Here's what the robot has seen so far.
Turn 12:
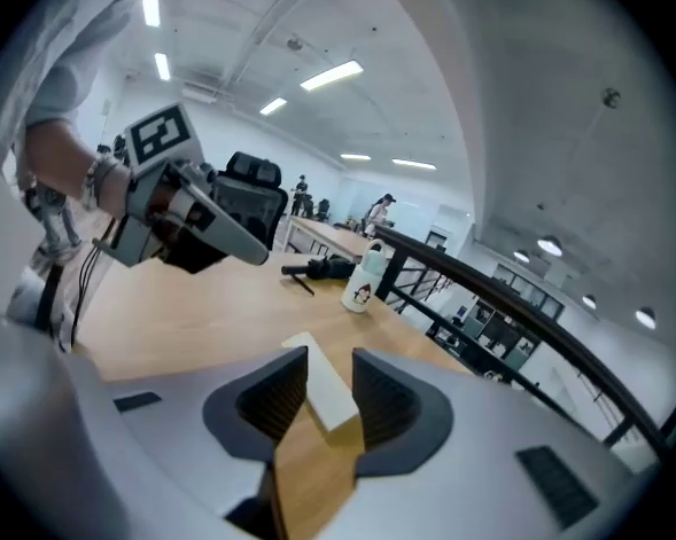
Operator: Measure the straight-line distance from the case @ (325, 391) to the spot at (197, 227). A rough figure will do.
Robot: ~26 centimeters
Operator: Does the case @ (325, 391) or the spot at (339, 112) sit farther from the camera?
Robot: the spot at (339, 112)
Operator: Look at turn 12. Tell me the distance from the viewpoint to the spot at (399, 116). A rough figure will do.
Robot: ~293 centimeters
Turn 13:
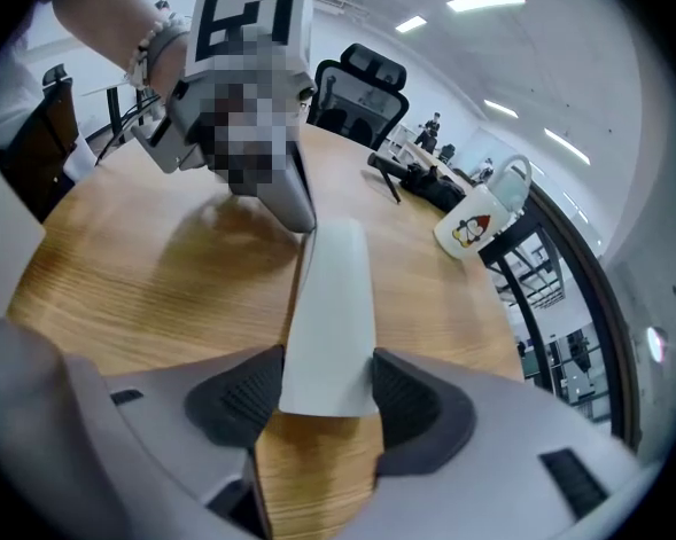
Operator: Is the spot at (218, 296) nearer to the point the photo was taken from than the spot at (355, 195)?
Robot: yes
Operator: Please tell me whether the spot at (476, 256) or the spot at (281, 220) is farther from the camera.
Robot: the spot at (476, 256)
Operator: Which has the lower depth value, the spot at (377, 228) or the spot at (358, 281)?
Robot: the spot at (358, 281)
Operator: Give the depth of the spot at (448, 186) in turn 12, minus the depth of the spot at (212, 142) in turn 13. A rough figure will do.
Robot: 402 centimeters
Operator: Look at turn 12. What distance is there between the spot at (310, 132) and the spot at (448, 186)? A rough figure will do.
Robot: ~460 centimeters
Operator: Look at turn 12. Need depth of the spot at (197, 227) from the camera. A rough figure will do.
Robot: ~12 centimeters
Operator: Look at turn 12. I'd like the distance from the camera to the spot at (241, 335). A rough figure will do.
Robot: ~28 centimeters
